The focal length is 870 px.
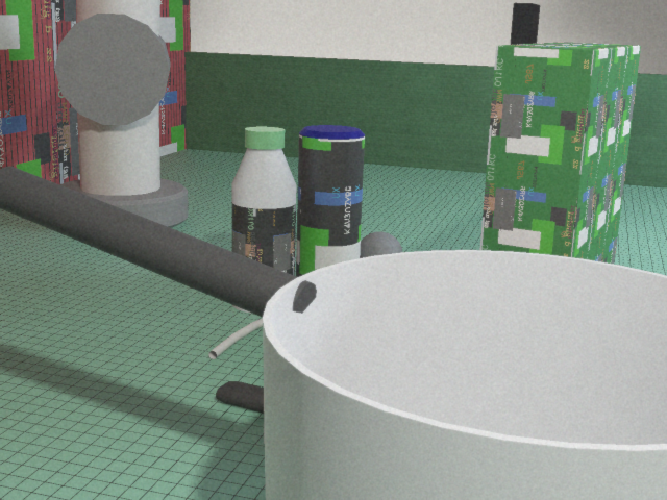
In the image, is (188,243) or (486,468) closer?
(486,468)

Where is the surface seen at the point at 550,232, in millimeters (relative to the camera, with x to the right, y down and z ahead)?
(132, -10, 529)

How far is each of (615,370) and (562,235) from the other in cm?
13.4

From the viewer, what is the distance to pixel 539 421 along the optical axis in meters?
0.433

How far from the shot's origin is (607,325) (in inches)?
16.08

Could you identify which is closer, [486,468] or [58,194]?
[486,468]

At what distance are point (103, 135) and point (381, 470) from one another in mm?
700

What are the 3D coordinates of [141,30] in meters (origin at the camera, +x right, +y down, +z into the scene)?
(-0.186, -0.213, 0.842)

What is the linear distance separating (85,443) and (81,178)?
505 mm

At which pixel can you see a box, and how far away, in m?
(559, 148), 0.515 m

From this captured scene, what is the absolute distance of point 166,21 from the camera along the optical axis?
52.16 inches

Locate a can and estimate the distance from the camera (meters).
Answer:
[328,196], 0.687 meters

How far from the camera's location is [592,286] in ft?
1.341

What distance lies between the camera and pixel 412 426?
0.243 metres

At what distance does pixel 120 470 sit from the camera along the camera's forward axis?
434 millimetres

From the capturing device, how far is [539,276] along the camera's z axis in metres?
0.418

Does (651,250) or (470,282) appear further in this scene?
(651,250)

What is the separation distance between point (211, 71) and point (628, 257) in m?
0.779

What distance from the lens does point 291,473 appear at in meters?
0.289

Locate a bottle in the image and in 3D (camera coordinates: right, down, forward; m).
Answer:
(265, 202), at (-0.050, -0.035, 0.643)
